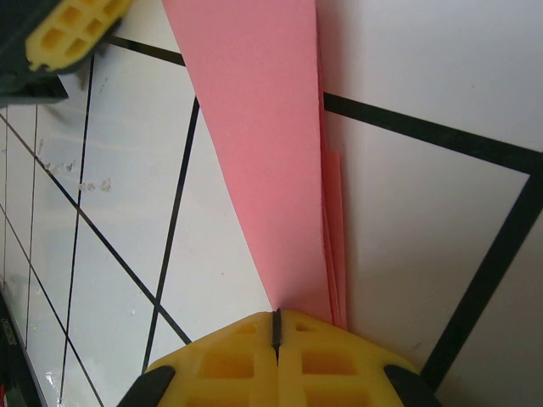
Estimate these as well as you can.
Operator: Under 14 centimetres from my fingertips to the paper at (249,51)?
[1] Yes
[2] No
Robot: [1] Yes
